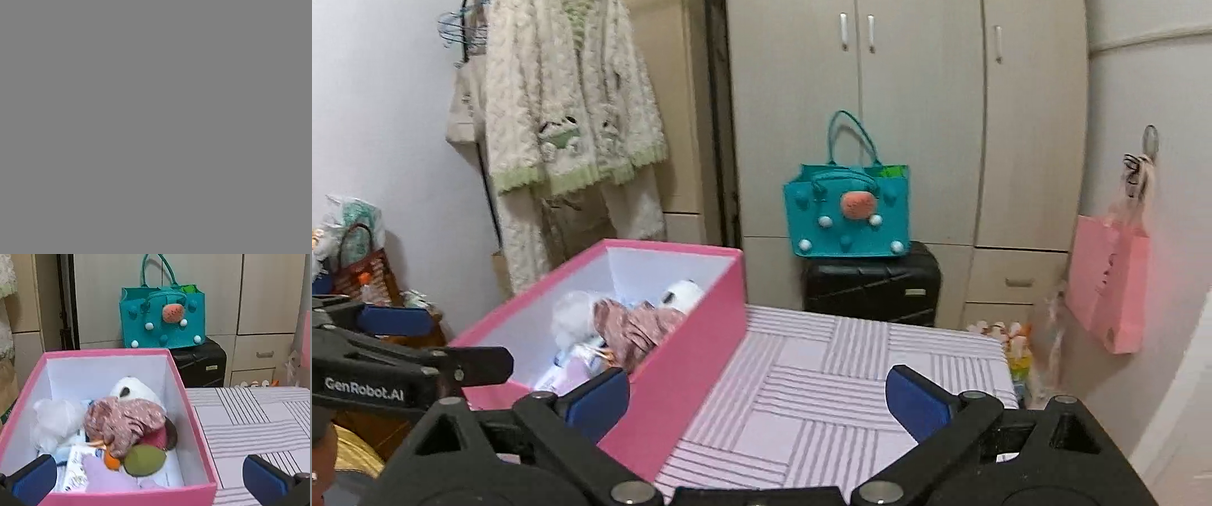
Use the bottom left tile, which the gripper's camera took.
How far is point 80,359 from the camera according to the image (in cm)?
44.9

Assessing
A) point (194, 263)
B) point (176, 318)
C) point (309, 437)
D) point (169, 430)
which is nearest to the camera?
point (169, 430)

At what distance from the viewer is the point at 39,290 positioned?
1119 millimetres

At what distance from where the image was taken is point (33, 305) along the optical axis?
1134 mm

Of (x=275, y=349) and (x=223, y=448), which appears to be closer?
(x=223, y=448)

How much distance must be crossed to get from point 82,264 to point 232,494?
3.085 ft

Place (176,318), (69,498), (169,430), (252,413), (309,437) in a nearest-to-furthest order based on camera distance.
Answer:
(69,498)
(169,430)
(309,437)
(252,413)
(176,318)

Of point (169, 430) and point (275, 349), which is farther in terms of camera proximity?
point (275, 349)

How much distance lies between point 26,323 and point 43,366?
0.860 metres

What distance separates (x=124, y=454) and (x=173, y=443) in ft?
0.253

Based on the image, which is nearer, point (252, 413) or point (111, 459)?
point (111, 459)

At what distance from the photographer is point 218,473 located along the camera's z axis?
1.217 ft

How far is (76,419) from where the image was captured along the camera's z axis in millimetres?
368

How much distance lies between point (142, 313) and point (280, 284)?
0.696 m

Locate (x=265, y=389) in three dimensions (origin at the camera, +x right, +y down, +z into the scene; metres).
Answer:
(0.225, 0.018, 0.571)

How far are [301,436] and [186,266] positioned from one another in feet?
2.772

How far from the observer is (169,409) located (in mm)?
438

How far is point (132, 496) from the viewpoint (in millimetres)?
209

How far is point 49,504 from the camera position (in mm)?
207

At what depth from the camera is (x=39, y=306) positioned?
45.07 inches

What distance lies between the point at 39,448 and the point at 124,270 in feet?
2.764

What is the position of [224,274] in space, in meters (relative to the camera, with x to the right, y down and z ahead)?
(0.288, -0.433, 1.128)

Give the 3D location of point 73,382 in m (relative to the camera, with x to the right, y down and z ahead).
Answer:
(-0.133, 0.003, 0.466)
